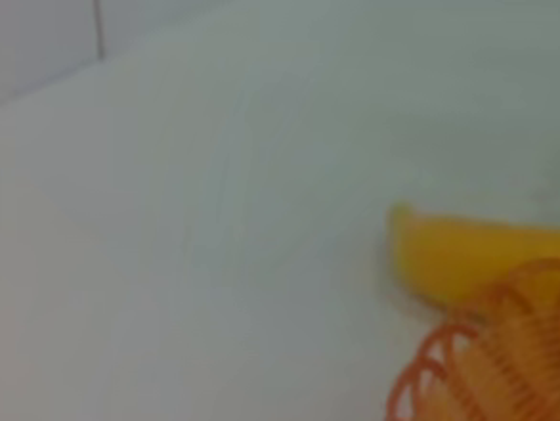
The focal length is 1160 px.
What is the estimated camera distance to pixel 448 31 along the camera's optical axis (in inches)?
33.63

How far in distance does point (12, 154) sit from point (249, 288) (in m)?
0.204

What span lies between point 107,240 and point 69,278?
0.122 feet

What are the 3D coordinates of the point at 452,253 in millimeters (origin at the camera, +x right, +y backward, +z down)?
(71, -481, 18)

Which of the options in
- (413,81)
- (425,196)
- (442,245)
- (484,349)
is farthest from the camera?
(413,81)

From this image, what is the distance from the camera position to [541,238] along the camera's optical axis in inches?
18.73

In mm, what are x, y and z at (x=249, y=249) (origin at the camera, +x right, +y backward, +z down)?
(-14, -558, 19)

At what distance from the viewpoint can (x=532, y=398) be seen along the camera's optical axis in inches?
15.10

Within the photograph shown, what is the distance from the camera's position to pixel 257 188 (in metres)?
0.618

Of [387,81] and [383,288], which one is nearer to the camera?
[383,288]

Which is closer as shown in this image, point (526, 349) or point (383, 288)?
point (526, 349)

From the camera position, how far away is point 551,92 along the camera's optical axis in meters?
0.737

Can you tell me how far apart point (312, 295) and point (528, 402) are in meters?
0.156

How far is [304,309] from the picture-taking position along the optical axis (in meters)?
0.509

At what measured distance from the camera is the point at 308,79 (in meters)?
0.766

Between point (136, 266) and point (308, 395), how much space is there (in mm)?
129

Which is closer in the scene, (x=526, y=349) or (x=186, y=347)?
(x=526, y=349)

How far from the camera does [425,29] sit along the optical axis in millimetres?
860

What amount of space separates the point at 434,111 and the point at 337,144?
0.079 meters

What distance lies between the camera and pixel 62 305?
52.0 centimetres

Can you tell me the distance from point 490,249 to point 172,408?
0.141 meters

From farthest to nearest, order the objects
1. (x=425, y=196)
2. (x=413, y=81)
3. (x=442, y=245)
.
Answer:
(x=413, y=81)
(x=425, y=196)
(x=442, y=245)

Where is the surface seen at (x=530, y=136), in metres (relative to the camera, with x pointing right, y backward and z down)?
(0.147, -0.674, -0.043)
